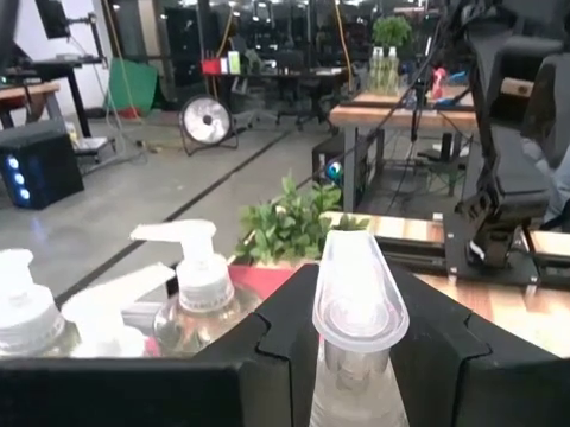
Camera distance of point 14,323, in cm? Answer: 17.1
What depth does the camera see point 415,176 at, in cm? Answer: 241.7
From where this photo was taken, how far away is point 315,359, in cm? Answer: 8.8
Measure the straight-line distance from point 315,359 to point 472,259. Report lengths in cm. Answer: 49.8
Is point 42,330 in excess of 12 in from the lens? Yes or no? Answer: no
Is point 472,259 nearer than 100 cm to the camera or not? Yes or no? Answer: yes
